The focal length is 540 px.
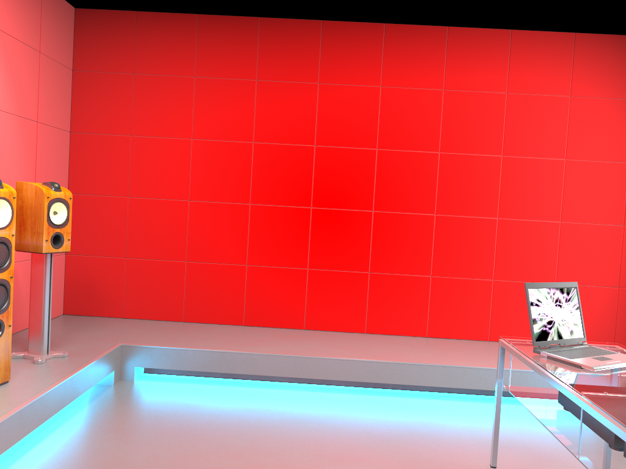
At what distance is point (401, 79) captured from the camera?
4329 mm

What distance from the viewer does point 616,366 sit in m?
2.04

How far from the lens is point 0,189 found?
2.67 metres

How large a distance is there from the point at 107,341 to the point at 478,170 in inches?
121

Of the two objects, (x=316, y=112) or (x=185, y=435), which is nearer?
(x=185, y=435)

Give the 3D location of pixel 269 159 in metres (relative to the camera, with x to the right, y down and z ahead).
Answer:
(-0.35, -0.61, 4.38)

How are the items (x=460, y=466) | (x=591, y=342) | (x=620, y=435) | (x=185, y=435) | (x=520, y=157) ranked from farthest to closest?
(x=520, y=157), (x=185, y=435), (x=460, y=466), (x=591, y=342), (x=620, y=435)

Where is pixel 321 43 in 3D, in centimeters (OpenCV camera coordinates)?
(7, -153, 433)

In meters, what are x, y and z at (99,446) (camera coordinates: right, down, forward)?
(-1.05, 1.05, 2.68)

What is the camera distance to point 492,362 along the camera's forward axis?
375 cm

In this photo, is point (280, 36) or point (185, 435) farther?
point (280, 36)

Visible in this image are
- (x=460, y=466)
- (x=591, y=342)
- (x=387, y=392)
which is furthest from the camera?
(x=387, y=392)

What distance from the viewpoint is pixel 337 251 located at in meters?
4.40

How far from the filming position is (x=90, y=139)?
4.42m

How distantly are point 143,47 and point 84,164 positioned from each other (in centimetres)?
106

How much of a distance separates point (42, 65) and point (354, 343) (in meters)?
3.06

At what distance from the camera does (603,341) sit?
14.3ft

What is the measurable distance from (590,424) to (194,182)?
3331 millimetres

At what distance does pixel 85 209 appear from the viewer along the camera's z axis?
175 inches

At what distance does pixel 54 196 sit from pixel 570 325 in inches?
111

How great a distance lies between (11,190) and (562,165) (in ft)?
12.7

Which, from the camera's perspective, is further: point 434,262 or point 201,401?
point 434,262

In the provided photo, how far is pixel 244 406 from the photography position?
10.9 ft
